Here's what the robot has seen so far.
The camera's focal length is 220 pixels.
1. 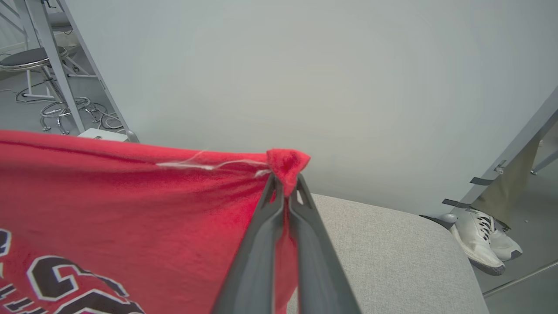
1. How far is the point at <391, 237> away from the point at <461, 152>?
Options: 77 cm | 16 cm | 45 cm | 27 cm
27 cm
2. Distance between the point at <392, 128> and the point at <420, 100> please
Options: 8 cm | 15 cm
8 cm
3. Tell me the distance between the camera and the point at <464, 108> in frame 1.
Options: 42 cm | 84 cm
42 cm
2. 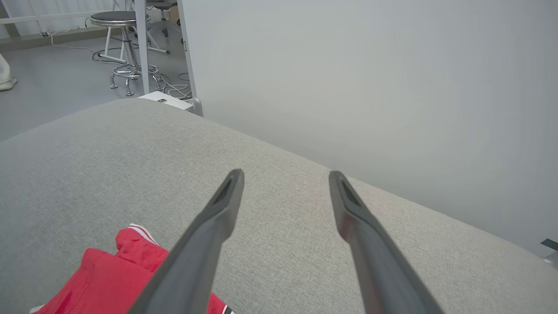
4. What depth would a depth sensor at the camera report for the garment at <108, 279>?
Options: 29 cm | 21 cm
21 cm
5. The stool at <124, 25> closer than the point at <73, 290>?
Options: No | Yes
No
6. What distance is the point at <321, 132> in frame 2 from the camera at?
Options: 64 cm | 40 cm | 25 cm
64 cm
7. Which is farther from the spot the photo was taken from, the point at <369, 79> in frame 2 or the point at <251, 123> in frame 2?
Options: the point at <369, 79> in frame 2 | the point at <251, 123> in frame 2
the point at <251, 123> in frame 2
